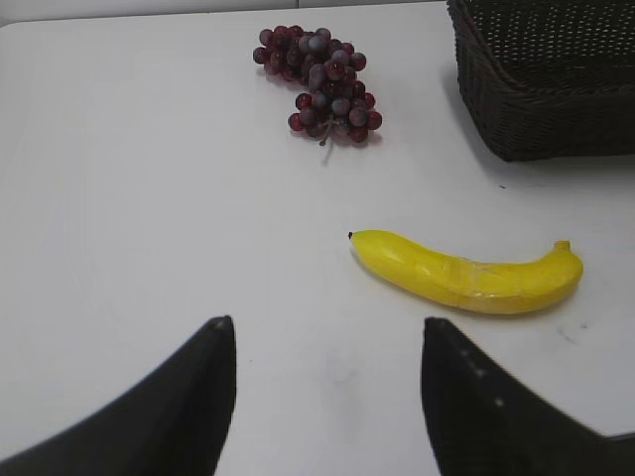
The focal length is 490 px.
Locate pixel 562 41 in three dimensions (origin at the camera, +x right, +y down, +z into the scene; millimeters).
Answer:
(279, -212, 568)

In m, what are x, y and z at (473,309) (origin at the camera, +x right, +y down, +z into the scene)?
(0.116, 0.065, 0.369)

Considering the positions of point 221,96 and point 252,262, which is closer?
point 252,262

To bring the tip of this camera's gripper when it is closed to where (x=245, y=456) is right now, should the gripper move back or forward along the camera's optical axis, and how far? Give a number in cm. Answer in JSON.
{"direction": "forward", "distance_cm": 18.6}

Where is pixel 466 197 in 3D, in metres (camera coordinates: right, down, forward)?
(0.136, -0.025, 0.455)

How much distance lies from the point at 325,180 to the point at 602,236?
0.253 metres

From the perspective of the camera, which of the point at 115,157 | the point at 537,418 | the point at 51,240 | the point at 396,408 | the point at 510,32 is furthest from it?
the point at 510,32

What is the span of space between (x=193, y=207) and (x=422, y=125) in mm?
253

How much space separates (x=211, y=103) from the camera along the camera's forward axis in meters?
0.517

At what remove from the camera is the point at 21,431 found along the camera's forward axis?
0.984ft

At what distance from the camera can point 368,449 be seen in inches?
12.43

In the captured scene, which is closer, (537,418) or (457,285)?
(537,418)

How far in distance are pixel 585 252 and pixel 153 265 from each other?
14.35 inches

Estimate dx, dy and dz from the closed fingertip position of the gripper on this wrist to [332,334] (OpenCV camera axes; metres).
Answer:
(0.007, 0.049, 0.240)

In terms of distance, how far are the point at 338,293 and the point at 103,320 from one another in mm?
172

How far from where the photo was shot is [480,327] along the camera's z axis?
37.6 cm

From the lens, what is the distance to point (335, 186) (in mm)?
453

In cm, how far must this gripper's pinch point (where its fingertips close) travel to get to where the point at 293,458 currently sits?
22.1

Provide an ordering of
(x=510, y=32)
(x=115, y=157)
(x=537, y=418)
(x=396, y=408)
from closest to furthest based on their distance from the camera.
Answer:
(x=537, y=418), (x=396, y=408), (x=115, y=157), (x=510, y=32)

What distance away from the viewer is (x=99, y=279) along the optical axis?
370 millimetres

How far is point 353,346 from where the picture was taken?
35.6 cm

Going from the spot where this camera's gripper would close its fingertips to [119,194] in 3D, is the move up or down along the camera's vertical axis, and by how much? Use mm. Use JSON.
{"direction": "up", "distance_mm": 58}

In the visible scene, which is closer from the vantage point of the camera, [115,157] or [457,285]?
[457,285]

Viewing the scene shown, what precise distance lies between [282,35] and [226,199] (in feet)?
0.643

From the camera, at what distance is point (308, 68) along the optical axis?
19.78 inches

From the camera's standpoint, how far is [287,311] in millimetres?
367

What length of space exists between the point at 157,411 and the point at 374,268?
0.305 m
